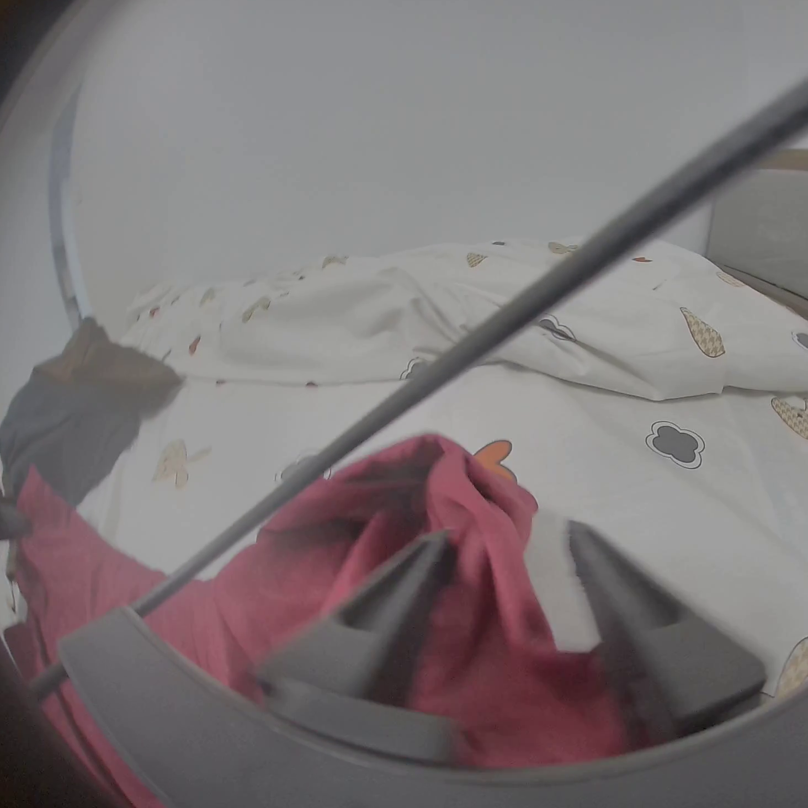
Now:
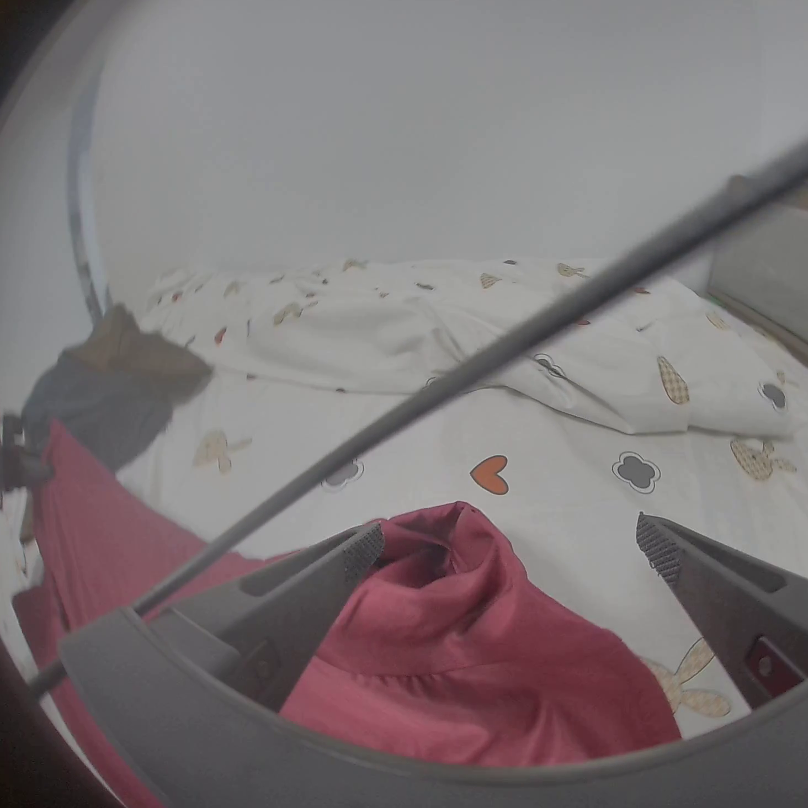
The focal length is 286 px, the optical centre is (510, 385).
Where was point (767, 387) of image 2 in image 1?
[801, 336]
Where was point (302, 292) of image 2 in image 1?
[275, 289]
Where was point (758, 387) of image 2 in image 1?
[792, 337]
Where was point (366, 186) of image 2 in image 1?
[340, 180]
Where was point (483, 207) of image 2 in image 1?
[464, 190]
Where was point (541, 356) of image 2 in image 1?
[544, 318]
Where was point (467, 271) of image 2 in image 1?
[451, 254]
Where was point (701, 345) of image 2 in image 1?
[720, 299]
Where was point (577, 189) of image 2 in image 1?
[561, 164]
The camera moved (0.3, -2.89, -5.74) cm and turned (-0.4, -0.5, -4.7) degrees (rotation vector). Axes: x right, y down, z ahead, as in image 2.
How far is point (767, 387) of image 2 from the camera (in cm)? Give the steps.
Same point in image 1: (801, 336)
Lens distortion: too large to triangulate
Estimated depth ≈ 26.7 cm
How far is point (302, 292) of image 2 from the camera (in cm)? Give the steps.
Same point in image 1: (275, 289)
Lens distortion: too large to triangulate
Estimated depth ≈ 46.0 cm
